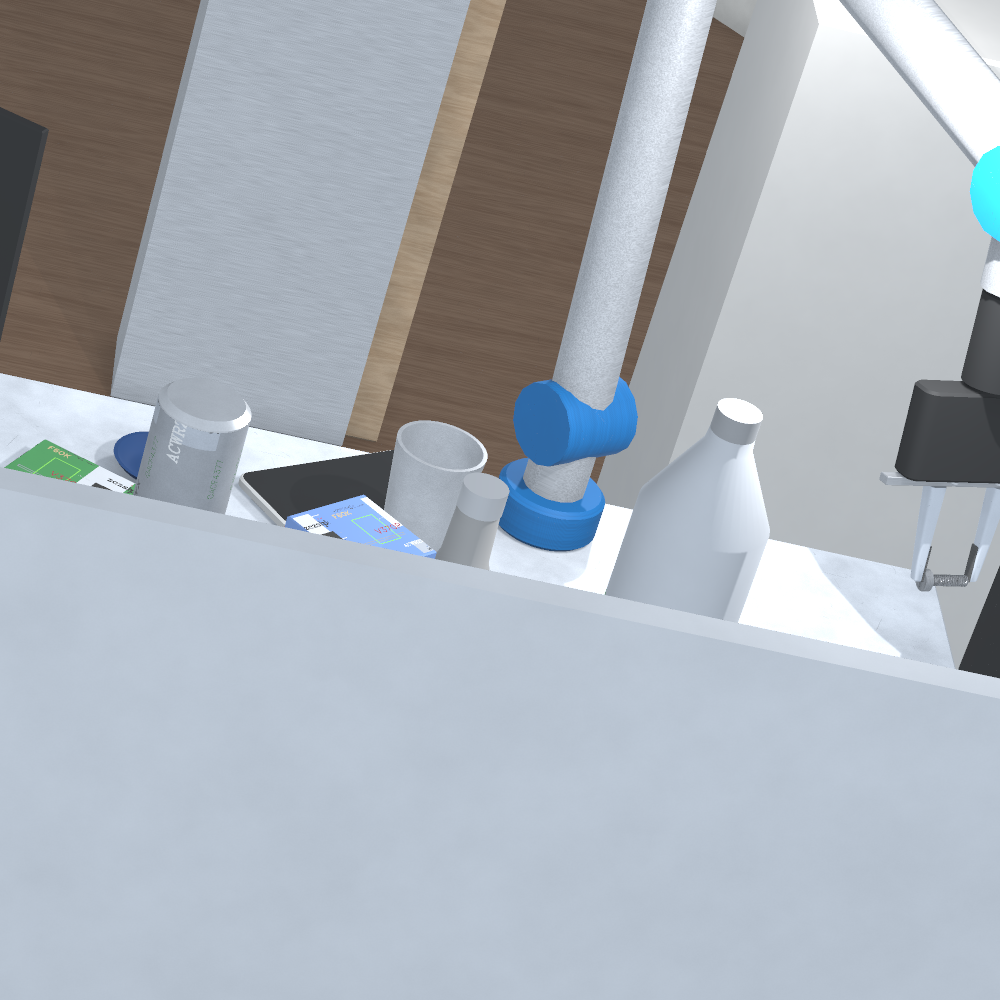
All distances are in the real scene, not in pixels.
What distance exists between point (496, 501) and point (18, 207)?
14.01 inches

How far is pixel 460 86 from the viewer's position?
431.3 centimetres

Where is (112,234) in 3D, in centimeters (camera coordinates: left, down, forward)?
(50.4, -34.5, 483.6)

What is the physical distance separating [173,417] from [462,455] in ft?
2.091

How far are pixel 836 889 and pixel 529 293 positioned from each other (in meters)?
3.044

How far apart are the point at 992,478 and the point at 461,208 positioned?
2778 mm

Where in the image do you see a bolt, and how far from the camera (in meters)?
[941,581], 2.479 meters

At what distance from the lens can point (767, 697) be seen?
1942 millimetres

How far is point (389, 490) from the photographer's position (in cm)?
265.2

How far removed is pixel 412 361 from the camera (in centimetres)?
476.3

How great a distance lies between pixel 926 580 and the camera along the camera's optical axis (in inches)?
97.22

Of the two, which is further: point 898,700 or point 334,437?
point 334,437

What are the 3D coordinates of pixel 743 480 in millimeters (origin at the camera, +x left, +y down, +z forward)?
(-154, -12, 2352)

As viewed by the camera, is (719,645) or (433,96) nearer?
(719,645)

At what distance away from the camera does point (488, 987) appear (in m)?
2.037

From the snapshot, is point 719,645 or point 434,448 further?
point 434,448

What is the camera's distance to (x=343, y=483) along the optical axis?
2742mm

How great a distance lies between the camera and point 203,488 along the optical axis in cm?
207.1
